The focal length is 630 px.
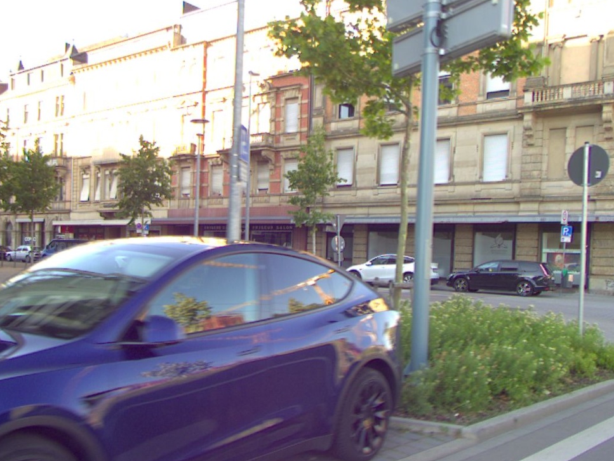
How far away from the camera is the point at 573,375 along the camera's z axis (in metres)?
8.25

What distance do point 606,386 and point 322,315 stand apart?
16.8 ft

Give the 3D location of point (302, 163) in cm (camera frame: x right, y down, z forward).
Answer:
(-23, -230, 2323)

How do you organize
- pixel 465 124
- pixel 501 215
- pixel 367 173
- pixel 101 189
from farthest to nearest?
1. pixel 101 189
2. pixel 367 173
3. pixel 465 124
4. pixel 501 215

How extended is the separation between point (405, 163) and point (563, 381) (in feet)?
94.4

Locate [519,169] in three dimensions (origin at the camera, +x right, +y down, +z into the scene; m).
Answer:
(10.12, -2.77, 32.75)

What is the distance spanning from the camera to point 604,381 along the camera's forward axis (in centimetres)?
822

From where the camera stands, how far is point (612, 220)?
3029 centimetres

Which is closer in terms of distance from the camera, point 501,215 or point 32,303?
point 32,303

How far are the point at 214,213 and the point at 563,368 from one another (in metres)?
36.5

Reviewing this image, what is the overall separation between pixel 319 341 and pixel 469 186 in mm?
30799

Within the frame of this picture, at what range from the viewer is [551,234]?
1347 inches

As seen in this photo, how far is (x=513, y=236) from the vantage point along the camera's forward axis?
32.5 meters

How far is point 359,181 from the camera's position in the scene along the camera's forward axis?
37.3 meters

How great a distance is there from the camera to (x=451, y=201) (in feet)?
113

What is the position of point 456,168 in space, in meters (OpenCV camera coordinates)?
(7.52, -3.04, 34.36)

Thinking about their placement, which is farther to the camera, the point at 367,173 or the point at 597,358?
the point at 367,173

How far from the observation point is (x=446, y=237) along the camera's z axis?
34187 mm

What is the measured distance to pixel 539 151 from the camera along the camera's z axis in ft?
105

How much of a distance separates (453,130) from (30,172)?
75.1 feet

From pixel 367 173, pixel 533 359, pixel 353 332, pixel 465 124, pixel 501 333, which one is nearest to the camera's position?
pixel 353 332

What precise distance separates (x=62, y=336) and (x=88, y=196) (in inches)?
2001
